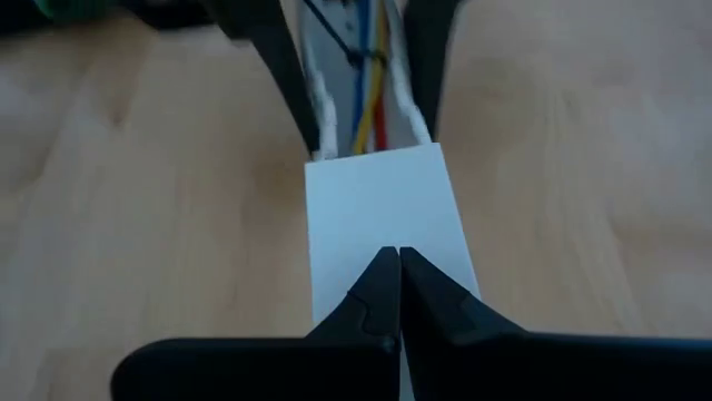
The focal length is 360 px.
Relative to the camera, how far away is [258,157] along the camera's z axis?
19.1 centimetres

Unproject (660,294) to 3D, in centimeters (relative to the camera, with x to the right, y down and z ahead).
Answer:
(11.6, 3.6, 13.8)

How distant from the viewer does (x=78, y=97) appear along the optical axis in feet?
0.751

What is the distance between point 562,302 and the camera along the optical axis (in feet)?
0.464

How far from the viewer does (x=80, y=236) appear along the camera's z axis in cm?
18.3

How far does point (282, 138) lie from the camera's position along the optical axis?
19.4 centimetres

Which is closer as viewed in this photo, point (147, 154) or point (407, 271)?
point (407, 271)

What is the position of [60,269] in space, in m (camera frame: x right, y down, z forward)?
(-0.146, 0.033, 0.176)

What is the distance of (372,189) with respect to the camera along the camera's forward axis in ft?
0.395

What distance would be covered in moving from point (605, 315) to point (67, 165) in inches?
10.89

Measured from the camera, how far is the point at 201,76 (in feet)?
0.733

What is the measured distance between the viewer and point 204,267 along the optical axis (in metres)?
0.167

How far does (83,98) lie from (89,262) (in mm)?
117

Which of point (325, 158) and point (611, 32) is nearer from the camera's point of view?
point (325, 158)

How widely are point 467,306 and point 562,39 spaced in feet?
0.639

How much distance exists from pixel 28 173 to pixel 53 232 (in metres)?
0.049

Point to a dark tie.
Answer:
(358, 54)

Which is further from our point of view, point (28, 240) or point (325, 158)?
point (28, 240)
